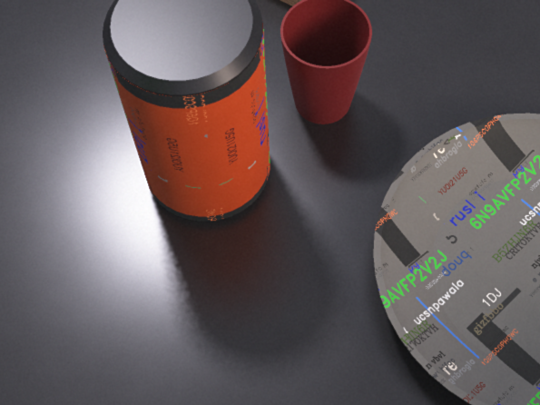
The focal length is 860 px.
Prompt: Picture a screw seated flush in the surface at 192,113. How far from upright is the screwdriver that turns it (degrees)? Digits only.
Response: 90

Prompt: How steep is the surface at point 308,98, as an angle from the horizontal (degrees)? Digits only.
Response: 83

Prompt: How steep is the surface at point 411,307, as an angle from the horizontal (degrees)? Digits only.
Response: 28

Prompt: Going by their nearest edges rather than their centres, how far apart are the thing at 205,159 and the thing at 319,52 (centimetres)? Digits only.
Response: 2.0

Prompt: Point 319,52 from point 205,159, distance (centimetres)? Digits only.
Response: 11.7

